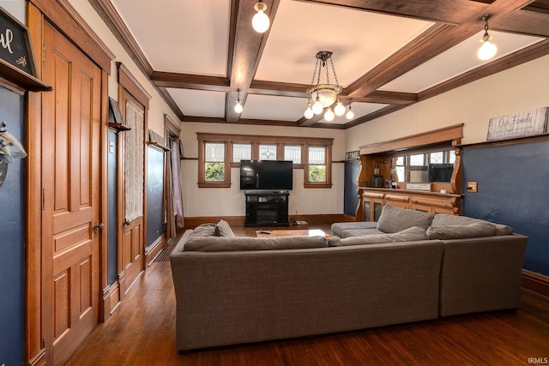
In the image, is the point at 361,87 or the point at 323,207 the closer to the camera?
the point at 361,87

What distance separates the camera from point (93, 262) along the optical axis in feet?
6.88

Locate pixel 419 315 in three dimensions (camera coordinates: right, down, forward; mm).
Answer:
(1246, 1132, 2168)

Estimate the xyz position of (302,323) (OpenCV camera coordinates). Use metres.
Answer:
(0.21, 1.08, 1.95)

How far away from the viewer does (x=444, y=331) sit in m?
2.12

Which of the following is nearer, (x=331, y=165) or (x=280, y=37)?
(x=280, y=37)

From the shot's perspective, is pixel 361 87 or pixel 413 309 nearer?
pixel 413 309

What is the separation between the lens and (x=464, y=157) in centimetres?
367

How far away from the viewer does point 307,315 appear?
1.95m

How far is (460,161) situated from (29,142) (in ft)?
15.3

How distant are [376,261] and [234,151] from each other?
17.2ft

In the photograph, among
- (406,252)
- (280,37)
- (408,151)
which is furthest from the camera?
(408,151)

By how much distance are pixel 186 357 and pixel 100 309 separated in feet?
3.27

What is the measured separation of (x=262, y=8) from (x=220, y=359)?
240cm

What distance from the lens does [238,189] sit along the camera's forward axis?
6680 millimetres

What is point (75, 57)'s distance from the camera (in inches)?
71.6

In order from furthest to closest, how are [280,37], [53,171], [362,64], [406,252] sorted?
[362,64] → [280,37] → [406,252] → [53,171]

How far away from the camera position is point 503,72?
3186mm

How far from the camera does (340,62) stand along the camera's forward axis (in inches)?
129

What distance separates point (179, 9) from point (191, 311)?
249 cm

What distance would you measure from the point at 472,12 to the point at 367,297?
2495 mm

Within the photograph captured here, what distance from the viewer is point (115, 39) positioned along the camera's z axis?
2.46 meters

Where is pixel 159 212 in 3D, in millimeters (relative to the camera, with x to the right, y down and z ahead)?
(-2003, 510, 4426)
